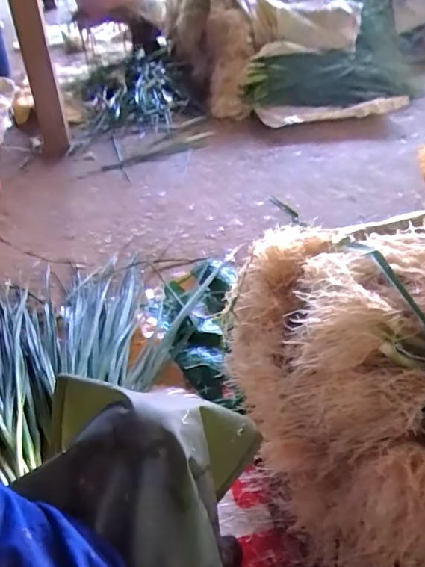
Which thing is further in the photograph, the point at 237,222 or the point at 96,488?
the point at 237,222

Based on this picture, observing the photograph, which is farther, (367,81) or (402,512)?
(367,81)

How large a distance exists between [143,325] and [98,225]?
1.698 ft

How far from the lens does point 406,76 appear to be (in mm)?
2667

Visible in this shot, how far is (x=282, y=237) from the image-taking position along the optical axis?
0.79 m

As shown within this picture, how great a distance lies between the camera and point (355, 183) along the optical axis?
1.77 m

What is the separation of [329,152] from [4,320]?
1458 mm

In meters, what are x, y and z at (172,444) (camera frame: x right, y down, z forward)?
(-0.033, 0.132, 0.380)

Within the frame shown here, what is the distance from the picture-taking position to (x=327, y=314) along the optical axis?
0.60m

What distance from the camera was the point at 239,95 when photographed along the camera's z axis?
8.157ft

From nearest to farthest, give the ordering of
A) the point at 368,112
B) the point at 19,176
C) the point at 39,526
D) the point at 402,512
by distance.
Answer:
the point at 39,526 → the point at 402,512 → the point at 19,176 → the point at 368,112

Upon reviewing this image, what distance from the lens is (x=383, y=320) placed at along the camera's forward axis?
21.93 inches

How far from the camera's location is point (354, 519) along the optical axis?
1.982ft

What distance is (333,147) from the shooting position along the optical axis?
6.810ft

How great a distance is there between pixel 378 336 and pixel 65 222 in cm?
126.2

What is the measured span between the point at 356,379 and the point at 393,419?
6.1cm

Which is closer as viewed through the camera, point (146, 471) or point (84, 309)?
point (146, 471)

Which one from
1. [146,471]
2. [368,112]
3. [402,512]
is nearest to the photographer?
[146,471]

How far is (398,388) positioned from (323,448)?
14.4cm

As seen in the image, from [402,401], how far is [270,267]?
11.13 inches

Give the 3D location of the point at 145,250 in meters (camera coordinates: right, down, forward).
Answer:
(-0.202, -0.094, 1.445)

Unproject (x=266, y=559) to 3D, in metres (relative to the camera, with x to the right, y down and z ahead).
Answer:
(0.088, 0.442, 0.726)

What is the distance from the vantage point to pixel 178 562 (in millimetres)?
356
